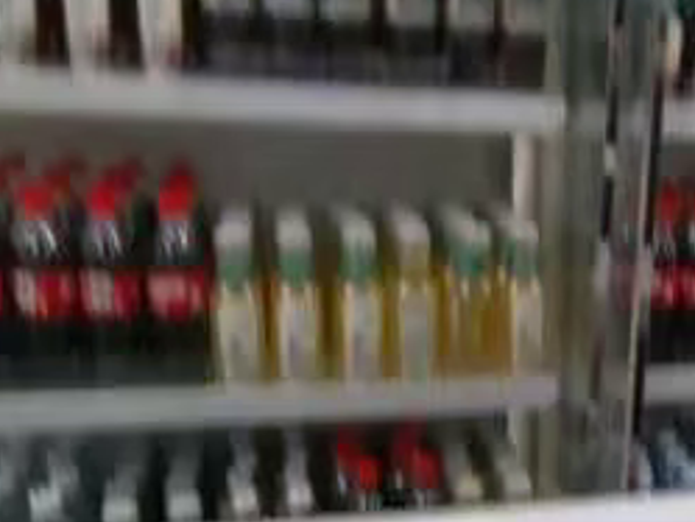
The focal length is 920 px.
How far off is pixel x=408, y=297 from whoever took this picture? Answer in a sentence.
The camera sees pixel x=408, y=297 at a depth of 1169 mm.
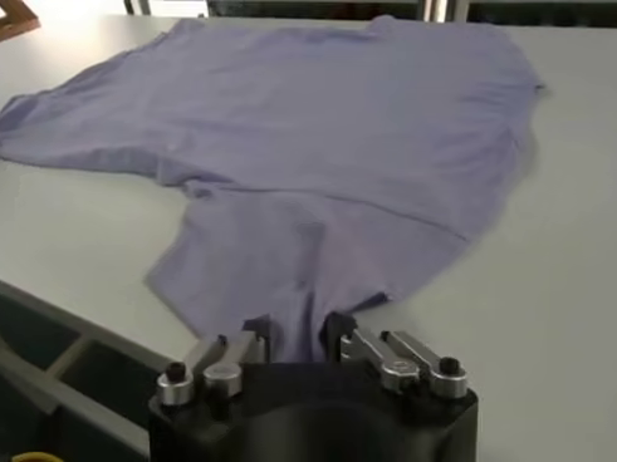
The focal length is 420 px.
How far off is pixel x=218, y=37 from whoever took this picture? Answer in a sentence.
The camera sees pixel x=218, y=37 at a depth of 655 mm.
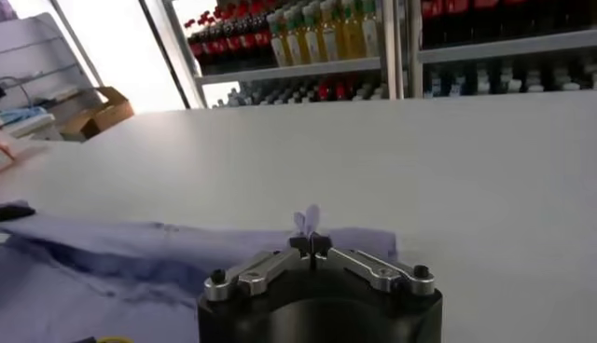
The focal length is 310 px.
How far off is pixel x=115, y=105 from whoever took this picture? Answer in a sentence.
The camera sees pixel x=115, y=105 at a depth of 2625 mm.
